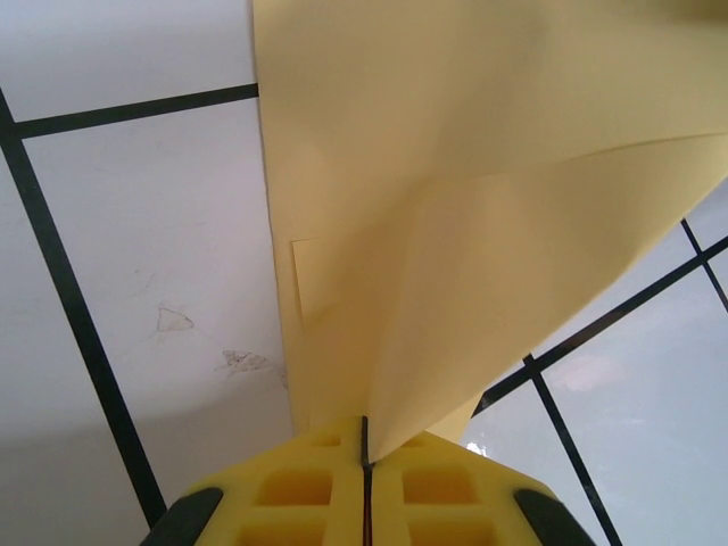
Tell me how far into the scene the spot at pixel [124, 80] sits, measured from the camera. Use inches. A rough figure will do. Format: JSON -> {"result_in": 4}
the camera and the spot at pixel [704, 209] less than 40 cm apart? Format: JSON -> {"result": true}
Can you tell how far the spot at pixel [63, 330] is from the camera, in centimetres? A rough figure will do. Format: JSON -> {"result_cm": 9}
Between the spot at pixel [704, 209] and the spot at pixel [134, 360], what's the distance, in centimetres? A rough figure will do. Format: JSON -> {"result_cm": 21}
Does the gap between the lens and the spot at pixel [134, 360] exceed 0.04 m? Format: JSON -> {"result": true}
